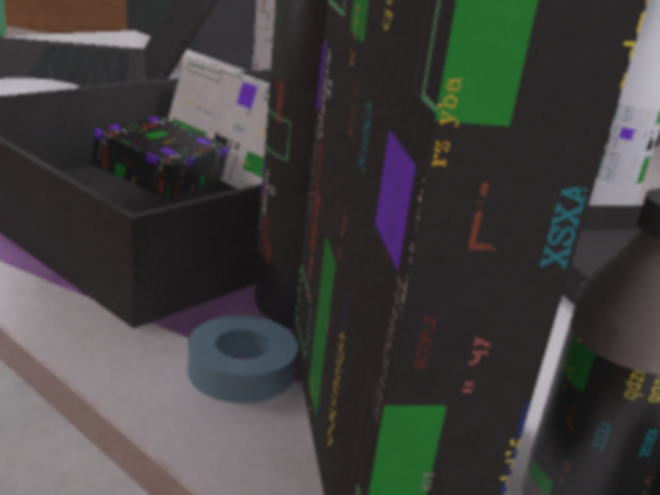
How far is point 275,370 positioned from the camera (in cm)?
41.2

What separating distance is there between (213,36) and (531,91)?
1857mm

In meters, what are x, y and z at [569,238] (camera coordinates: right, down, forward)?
(0.075, -0.003, 0.231)

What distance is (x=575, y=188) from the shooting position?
0.734 feet

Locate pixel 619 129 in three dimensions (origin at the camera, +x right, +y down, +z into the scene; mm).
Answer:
(274, -111, 705)

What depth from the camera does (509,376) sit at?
25.1 centimetres

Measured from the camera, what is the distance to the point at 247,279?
0.532 metres

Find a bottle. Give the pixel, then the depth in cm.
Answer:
[624, 372], 30.7 cm

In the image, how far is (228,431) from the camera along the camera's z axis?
39.1 cm

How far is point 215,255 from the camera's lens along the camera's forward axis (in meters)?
0.499

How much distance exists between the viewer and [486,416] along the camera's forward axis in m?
0.258

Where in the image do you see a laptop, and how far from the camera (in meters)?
(95, 57), 1.050 meters

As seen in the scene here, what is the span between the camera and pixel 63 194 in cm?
48.6
